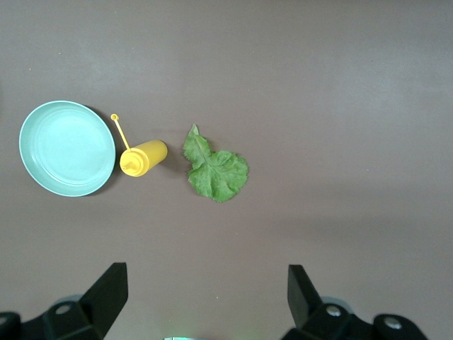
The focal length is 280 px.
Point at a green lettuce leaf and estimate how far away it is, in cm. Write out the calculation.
Position in the image: (217, 175)
Endpoints: (184, 150), (239, 189)
Apparent span = sqrt((239 - 184)^2 + (189 - 150)^2) = 67 px
Actual span: about 14.3 cm
Distance = focal length * actual span / apparent span = 280 * 14.3 / 67 = 59.8 cm
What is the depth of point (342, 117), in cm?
55.5
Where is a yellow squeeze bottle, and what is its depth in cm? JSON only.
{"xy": [137, 159], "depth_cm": 43.1}
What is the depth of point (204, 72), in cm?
54.4
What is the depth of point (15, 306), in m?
0.663
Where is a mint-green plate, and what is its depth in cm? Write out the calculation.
Position in the image: (66, 145)
Endpoints: (20, 148), (115, 148)
Apparent span = 115 - 20 = 95 px
Actual span: about 19.7 cm
Distance = focal length * actual span / apparent span = 280 * 19.7 / 95 = 58.1 cm
